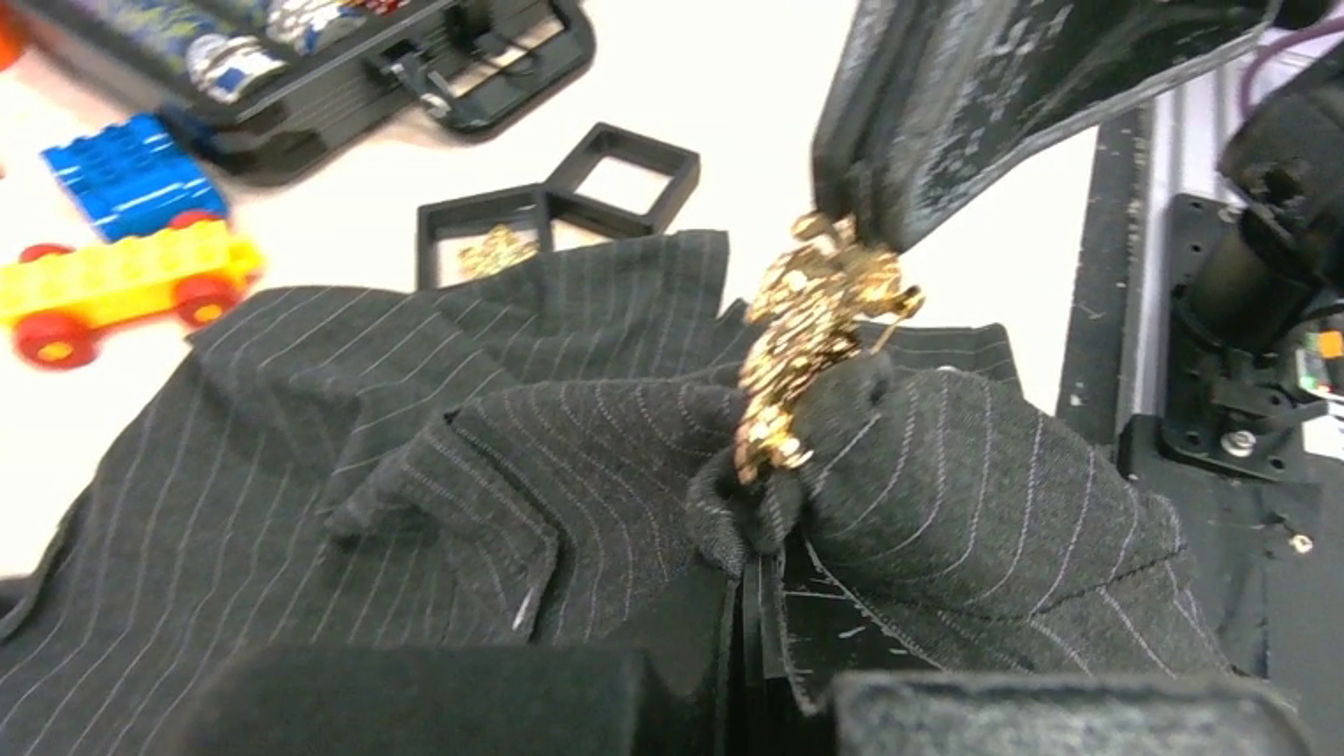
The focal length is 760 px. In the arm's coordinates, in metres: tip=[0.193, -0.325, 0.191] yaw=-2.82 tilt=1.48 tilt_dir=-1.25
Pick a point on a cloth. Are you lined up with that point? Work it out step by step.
Cloth: pixel (335, 497)
Going straight down, the gripper lands at: (755, 522)
Gap right in the picture: about -0.146 m
Gap up in the picture: about 0.062 m
Picture right, in the arm's axes = (cos(yaw), sin(yaw)) = (cos(-2.82), sin(-2.82)) = (-0.949, -0.316)
Picture up, in the arm's axes = (-sin(yaw), cos(yaw)) = (0.316, -0.949)
Move = gap right * picture right + gap up * picture up = -0.146 * (-0.949, -0.316) + 0.062 * (0.316, -0.949) = (0.158, -0.013) m
Goal = tip + move = (0.193, -0.325) + (0.158, -0.013) = (0.351, -0.338) m
Distance to move = sqrt(0.158^2 + (-0.013)^2) = 0.159 m
Lined up (within 0.02 m)? 0.159 >= 0.02, so no
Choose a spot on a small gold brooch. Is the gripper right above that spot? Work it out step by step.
Small gold brooch: pixel (834, 282)
Going straight down, the gripper lands at: (755, 522)
Gap right in the picture: about 0.008 m
Gap up in the picture: about 0.002 m
Picture right, in the arm's axes = (cos(yaw), sin(yaw)) = (cos(-2.82), sin(-2.82)) = (-0.949, -0.316)
Picture up, in the arm's axes = (-sin(yaw), cos(yaw)) = (0.316, -0.949)
Move = gap right * picture right + gap up * picture up = 0.008 * (-0.949, -0.316) + 0.002 * (0.316, -0.949) = (-0.007, -0.004) m
Goal = tip + move = (0.193, -0.325) + (-0.007, -0.004) = (0.186, -0.329) m
Distance to move = sqrt((-0.007)^2 + (-0.004)^2) = 0.008 m
Lined up (within 0.02 m)? 0.008 < 0.02, so yes
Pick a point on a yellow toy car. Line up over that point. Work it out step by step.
Yellow toy car: pixel (71, 291)
Going straight down, the gripper lands at: (755, 522)
Gap right in the picture: about -0.314 m
Gap up in the picture: about 0.180 m
Picture right, in the arm's axes = (cos(yaw), sin(yaw)) = (cos(-2.82), sin(-2.82)) = (-0.949, -0.316)
Picture up, in the arm's axes = (-sin(yaw), cos(yaw)) = (0.316, -0.949)
Move = gap right * picture right + gap up * picture up = -0.314 * (-0.949, -0.316) + 0.180 * (0.316, -0.949) = (0.355, -0.072) m
Goal = tip + move = (0.193, -0.325) + (0.355, -0.072) = (0.548, -0.397) m
Distance to move = sqrt(0.355^2 + (-0.072)^2) = 0.362 m
Lined up to begin with (within 0.02 m)? 0.362 >= 0.02, so no
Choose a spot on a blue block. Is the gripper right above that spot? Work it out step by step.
Blue block: pixel (134, 180)
Going straight down, the gripper lands at: (755, 522)
Gap right in the picture: about -0.310 m
Gap up in the picture: about 0.247 m
Picture right, in the arm's axes = (cos(yaw), sin(yaw)) = (cos(-2.82), sin(-2.82)) = (-0.949, -0.316)
Picture up, in the arm's axes = (-sin(yaw), cos(yaw)) = (0.316, -0.949)
Move = gap right * picture right + gap up * picture up = -0.310 * (-0.949, -0.316) + 0.247 * (0.316, -0.949) = (0.372, -0.136) m
Goal = tip + move = (0.193, -0.325) + (0.372, -0.136) = (0.565, -0.461) m
Distance to move = sqrt(0.372^2 + (-0.136)^2) = 0.396 m
Lined up (within 0.02 m)? 0.396 >= 0.02, so no
